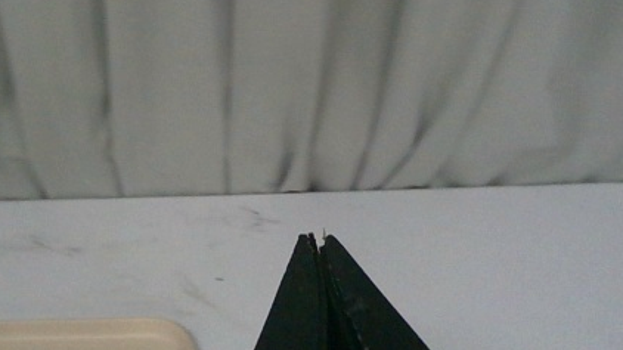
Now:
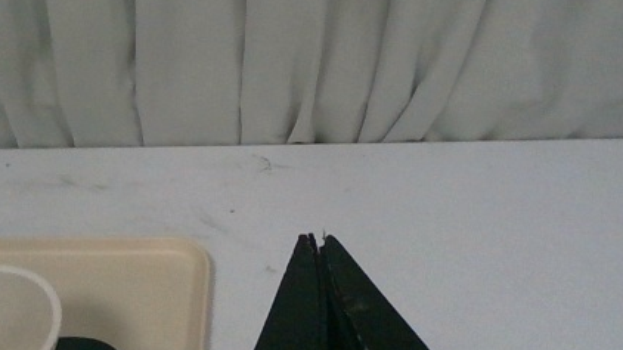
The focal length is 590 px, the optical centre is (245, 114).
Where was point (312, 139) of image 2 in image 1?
[306, 188]
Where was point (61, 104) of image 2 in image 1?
[30, 156]
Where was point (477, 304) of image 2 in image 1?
out of view
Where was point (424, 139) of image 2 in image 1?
[429, 186]
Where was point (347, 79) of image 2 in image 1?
[345, 127]
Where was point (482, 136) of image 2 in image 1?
[491, 182]
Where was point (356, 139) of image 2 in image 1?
[355, 187]
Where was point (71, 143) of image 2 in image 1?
[44, 195]
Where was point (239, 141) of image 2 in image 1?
[227, 190]
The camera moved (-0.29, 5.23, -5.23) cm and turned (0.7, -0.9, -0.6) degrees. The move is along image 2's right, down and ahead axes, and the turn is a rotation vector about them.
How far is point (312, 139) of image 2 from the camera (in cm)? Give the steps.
Match in image 1: (306, 188)
Lens distortion: small
Without the rotation = (306, 188) rotated by (-0.7, 0.9, 0.6) degrees = (315, 196)
Parallax in y = 196 - 139 = 57 px
Pixels from centre = 196 - 114 = 82 px
Depth = (focal length * move down - pixels from centre * move ahead) / parallax = (590 * 5.23 - 82 * (-5.23)) / 57 = (3085.7 - (-428.86)) / 57 = 3514.56 / 57 = 61.7 cm
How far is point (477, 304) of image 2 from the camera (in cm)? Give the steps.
Match in image 1: out of view, so can't triangulate
Estimated depth: about 43.1 cm
